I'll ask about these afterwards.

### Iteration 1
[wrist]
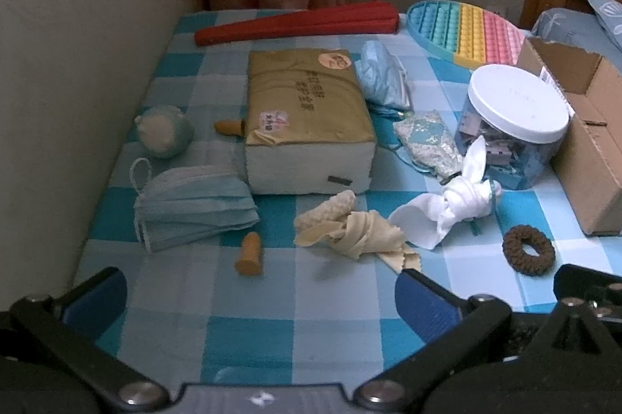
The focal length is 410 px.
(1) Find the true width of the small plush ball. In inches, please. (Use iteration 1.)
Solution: Approximately 1.8 inches.

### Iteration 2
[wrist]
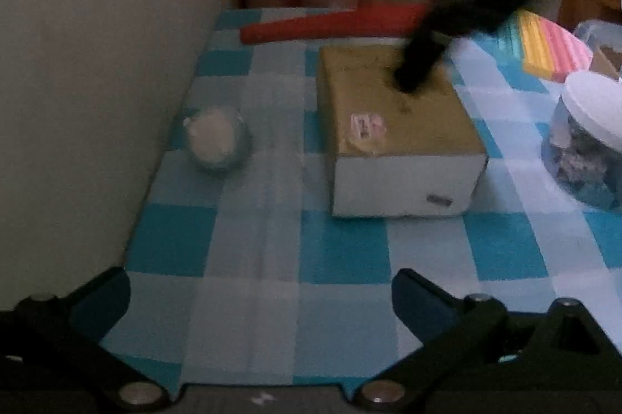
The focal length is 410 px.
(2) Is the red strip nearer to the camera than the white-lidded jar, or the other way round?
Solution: The white-lidded jar.
